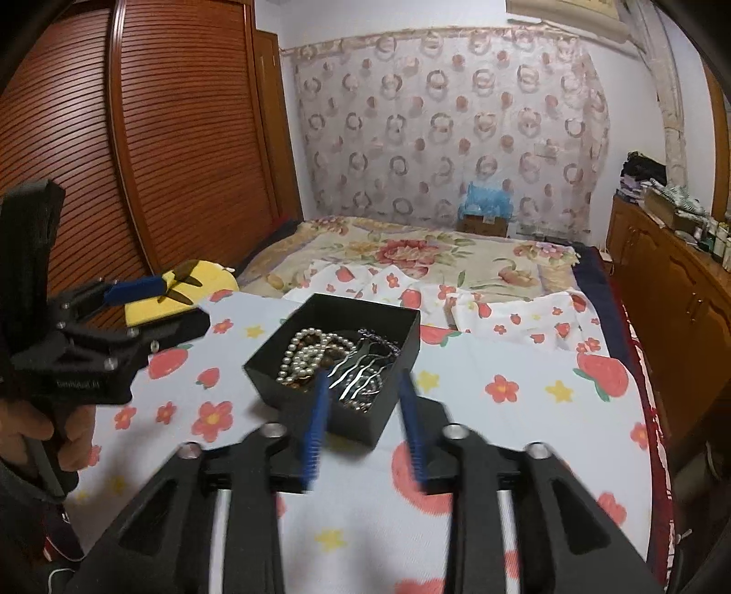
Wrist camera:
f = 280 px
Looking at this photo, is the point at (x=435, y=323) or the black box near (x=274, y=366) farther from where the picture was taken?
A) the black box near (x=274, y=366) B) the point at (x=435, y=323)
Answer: B
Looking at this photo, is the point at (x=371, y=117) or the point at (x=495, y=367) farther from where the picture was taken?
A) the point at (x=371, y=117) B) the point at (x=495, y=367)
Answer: A
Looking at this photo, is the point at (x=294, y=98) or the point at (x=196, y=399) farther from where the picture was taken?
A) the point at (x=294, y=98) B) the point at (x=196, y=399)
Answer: A
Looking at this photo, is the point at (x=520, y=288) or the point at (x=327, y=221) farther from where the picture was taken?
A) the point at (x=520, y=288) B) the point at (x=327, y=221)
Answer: B
